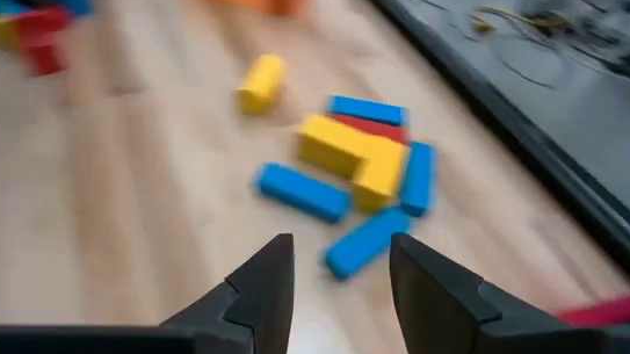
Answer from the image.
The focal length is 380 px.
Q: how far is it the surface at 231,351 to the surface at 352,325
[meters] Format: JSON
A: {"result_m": 0.227}
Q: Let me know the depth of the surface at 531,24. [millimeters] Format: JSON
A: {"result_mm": 2536}
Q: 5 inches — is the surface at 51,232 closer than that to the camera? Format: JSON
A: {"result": false}
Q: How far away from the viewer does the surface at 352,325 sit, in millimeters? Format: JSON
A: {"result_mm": 259}
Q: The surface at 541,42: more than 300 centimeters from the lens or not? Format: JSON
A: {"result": false}
